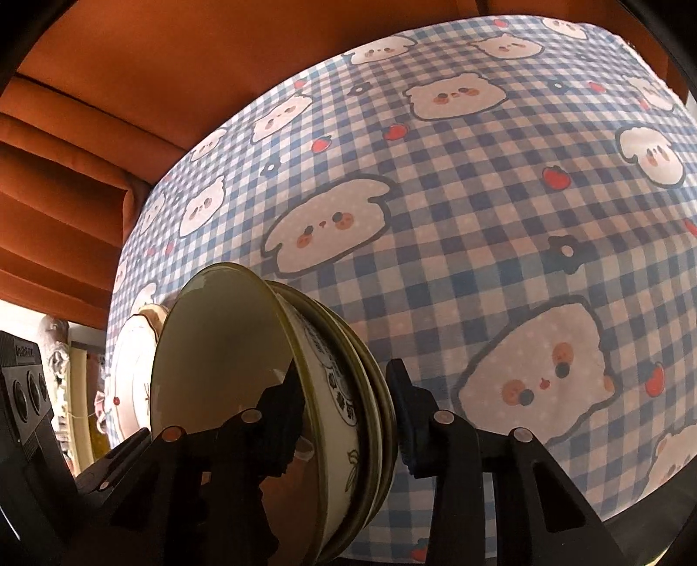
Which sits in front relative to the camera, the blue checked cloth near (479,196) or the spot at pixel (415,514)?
spot at pixel (415,514)
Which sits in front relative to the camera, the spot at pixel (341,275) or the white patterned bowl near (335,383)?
white patterned bowl near (335,383)
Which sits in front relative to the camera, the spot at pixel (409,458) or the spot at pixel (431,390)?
spot at pixel (409,458)
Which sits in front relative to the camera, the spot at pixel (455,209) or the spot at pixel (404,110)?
spot at pixel (455,209)
